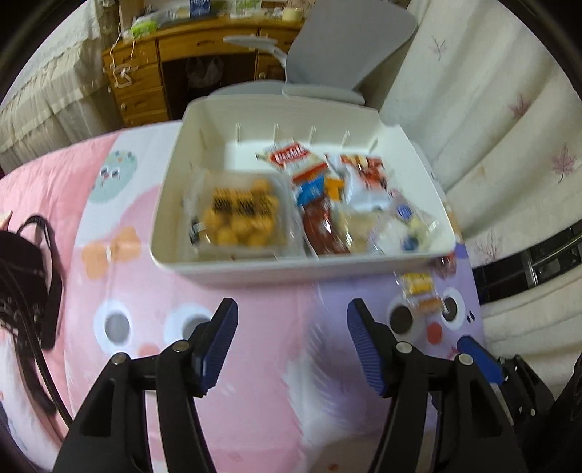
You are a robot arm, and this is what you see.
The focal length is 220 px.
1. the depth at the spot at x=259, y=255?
The camera is 8.1 in from the spot at x=259, y=255.
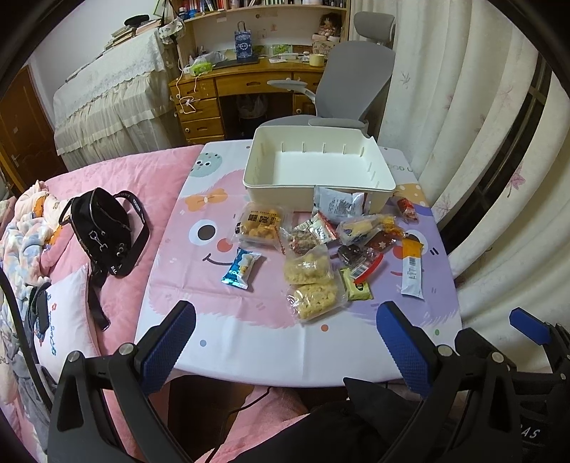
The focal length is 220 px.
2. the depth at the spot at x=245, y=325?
The camera is 14.1 in from the spot at x=245, y=325.
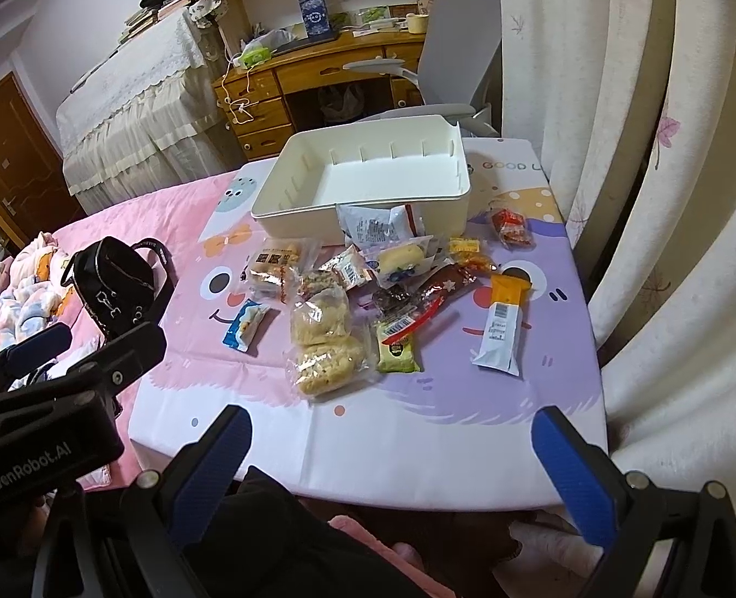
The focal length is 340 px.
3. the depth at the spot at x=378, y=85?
The camera is 61.6 in from the spot at x=378, y=85.
